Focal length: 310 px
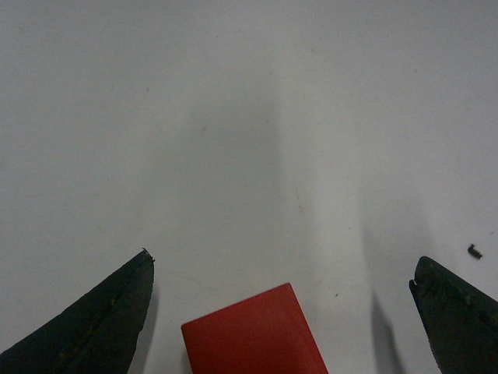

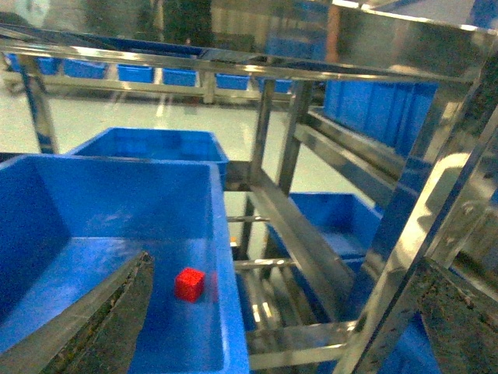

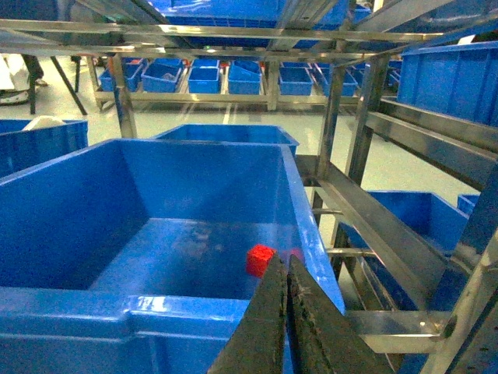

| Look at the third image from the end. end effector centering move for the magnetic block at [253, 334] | 10 millimeters left, 6 millimeters down. |
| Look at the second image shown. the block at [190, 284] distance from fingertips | 404 millimeters. |
